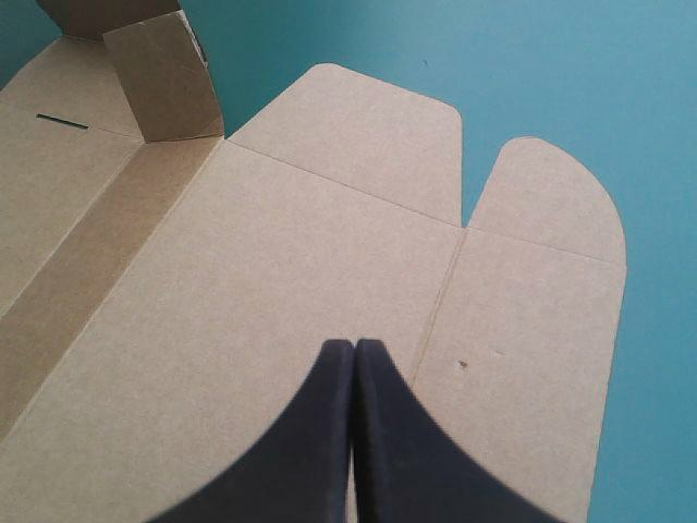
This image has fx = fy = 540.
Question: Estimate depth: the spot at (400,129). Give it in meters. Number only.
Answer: 0.421

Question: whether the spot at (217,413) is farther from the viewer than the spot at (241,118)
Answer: Nope.

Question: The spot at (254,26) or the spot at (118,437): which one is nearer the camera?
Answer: spot at (118,437)

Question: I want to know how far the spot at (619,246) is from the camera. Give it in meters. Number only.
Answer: 0.340

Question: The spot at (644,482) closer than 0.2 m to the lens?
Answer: Nope.

